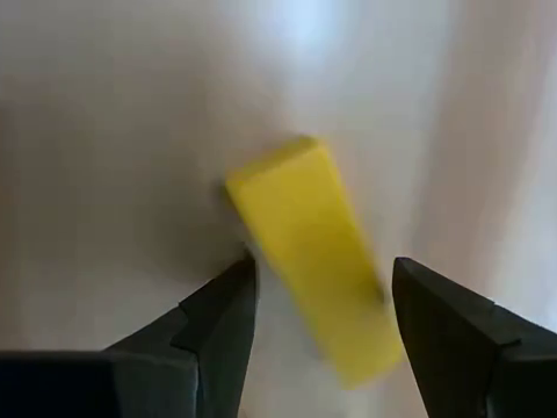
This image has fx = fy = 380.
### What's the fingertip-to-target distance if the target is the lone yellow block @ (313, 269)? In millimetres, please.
13 millimetres.

